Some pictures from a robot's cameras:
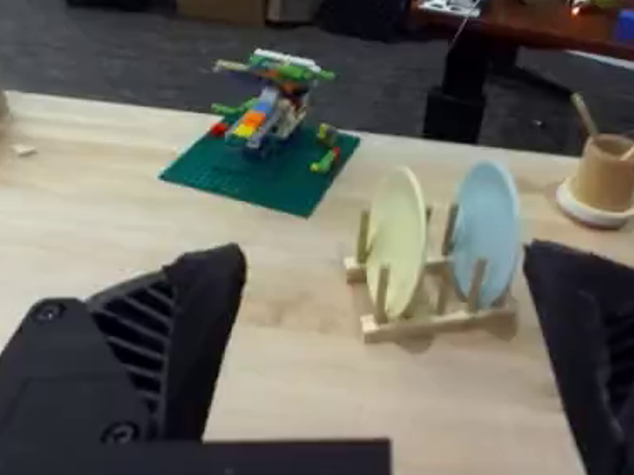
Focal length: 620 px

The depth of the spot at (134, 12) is 3387 mm.
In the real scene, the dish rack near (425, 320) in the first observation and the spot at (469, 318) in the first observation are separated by 36 mm, point to point.
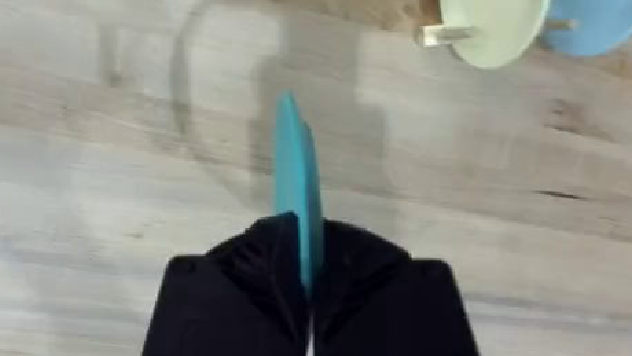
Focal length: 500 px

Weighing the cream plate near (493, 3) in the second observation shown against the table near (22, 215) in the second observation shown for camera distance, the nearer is the cream plate.
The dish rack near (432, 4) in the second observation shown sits 411 mm from the camera.
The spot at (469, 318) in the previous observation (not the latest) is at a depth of 481 mm.
